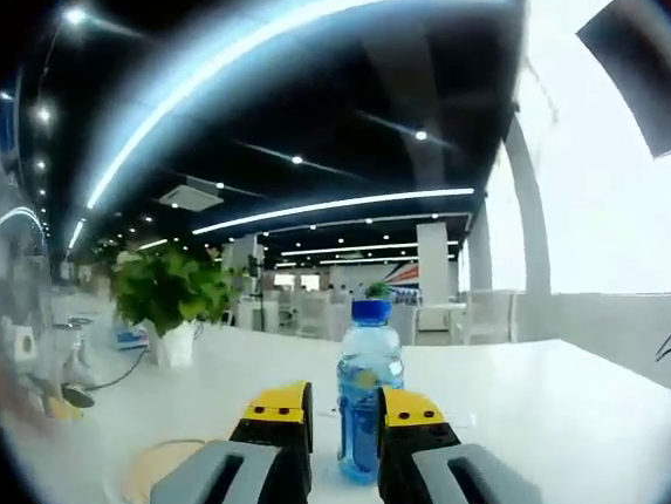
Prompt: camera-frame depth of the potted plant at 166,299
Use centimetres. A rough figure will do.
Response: Approximately 48 cm.

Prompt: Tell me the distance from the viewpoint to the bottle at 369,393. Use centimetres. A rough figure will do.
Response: The depth is 20 cm.

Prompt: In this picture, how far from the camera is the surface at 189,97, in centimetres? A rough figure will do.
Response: It's about 195 cm away.

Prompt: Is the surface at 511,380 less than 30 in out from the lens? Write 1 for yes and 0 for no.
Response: 1

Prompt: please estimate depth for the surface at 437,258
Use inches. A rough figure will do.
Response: Roughly 186 in from the viewpoint.

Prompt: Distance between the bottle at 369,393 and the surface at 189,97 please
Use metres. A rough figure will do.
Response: My estimate is 3.00 m.

